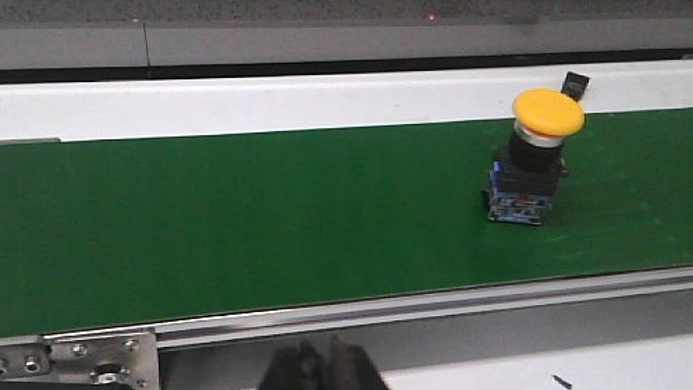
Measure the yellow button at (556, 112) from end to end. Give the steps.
Real size ~ 3.7 cm
Edges: (514, 112), (583, 112)
Apparent size = 583 - 514 = 69 px
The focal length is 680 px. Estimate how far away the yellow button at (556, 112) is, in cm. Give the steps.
Distance from the camera = focal length * real size / apparent size = 680 * 3.7 / 69 = 36.5 cm
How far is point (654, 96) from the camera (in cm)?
65.2
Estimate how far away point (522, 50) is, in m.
0.676
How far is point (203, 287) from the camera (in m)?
0.357
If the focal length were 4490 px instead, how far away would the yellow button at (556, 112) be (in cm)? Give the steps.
Distance from the camera = focal length * real size / apparent size = 4490 * 3.7 / 69 = 240.8 cm
